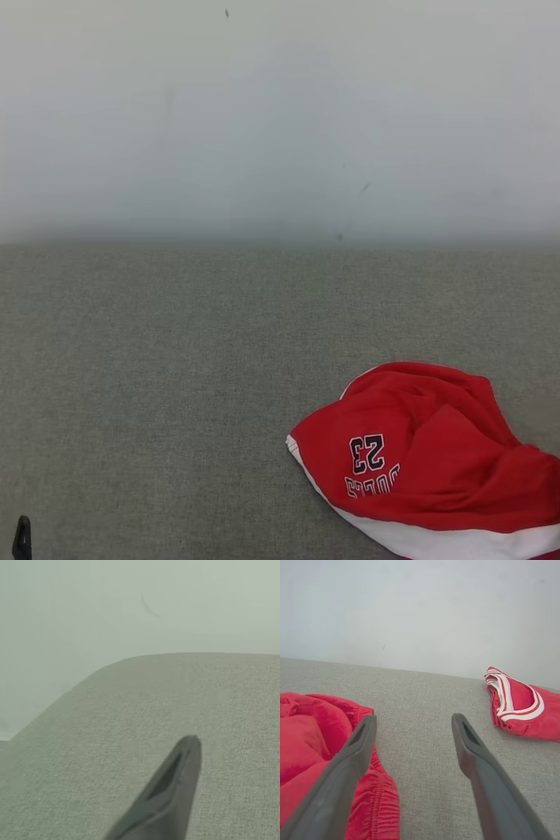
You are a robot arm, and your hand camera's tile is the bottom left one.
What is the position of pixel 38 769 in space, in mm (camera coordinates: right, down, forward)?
(-82, 60, 368)

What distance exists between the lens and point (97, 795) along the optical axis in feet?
1.031

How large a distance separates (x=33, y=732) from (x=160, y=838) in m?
0.367

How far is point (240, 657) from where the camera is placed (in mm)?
515

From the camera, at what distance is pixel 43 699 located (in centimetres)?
90.5

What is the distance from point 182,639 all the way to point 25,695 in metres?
0.368

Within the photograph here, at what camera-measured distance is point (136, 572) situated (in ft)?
2.345

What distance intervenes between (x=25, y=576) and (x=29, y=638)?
0.113 metres

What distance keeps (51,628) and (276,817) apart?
664 millimetres

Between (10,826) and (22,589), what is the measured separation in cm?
58.8

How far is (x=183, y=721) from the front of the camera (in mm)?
374

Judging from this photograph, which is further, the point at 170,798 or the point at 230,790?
the point at 230,790

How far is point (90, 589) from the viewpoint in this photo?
761 millimetres

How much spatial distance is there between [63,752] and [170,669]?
18.9cm

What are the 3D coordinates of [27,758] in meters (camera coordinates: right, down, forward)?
(-0.096, 0.053, 0.391)

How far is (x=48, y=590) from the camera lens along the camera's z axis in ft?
2.604

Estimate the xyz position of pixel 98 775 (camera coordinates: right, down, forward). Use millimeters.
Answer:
(-32, 61, 336)

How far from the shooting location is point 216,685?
42.9 cm

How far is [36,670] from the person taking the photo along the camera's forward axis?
881mm
